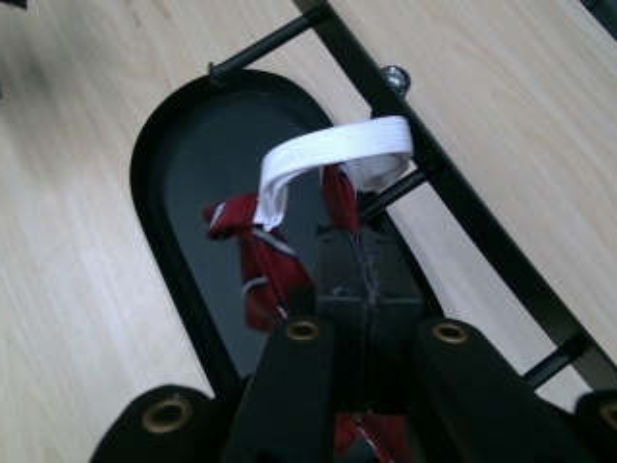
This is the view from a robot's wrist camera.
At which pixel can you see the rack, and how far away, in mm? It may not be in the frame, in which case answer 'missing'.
465,211, 126 millimeters
